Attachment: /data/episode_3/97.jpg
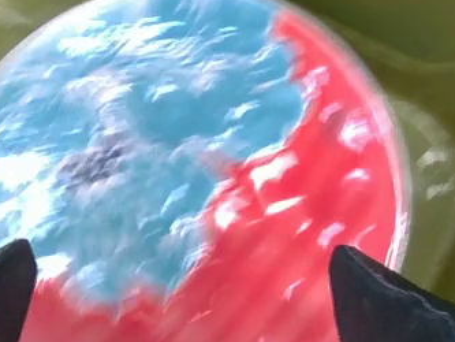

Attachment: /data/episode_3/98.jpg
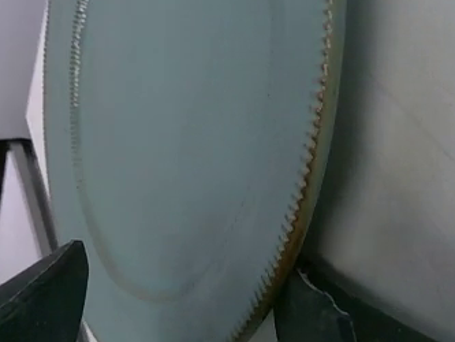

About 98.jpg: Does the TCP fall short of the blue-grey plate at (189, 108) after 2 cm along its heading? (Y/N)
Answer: Y.
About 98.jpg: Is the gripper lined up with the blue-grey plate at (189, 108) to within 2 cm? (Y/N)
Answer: Y.
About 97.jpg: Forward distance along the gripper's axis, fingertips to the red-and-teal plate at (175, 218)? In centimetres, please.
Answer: 8.0 cm more.
